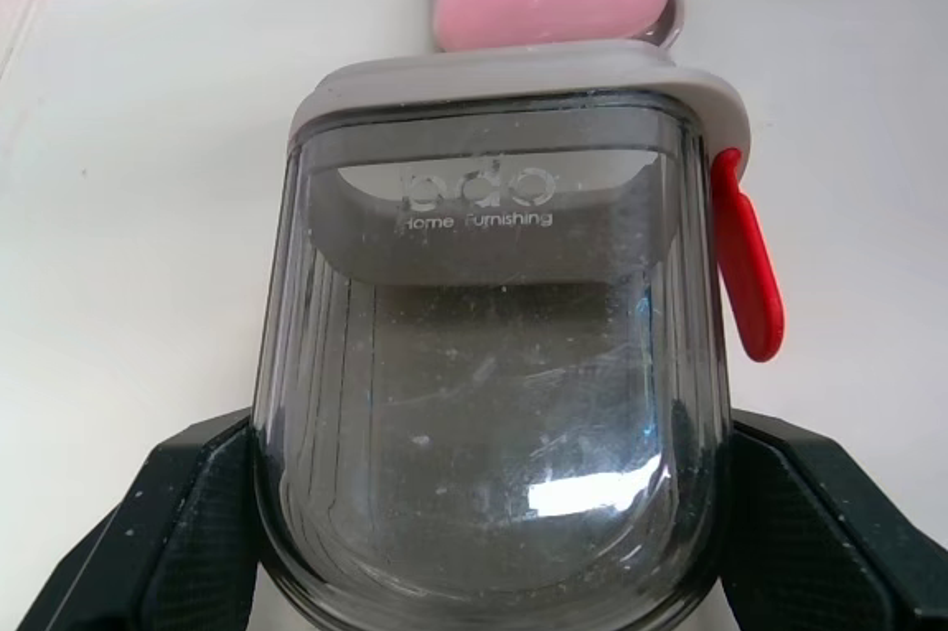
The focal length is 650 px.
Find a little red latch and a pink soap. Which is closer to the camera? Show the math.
Little red latch: at (741, 251), depth ≈ 9.7 cm
Pink soap: at (470, 20), depth ≈ 15.2 cm
Depths: 9.7 < 15.2
Closer to the camera: little red latch
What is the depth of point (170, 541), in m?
0.064
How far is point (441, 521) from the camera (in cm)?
8.2
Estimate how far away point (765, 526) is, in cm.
7.6
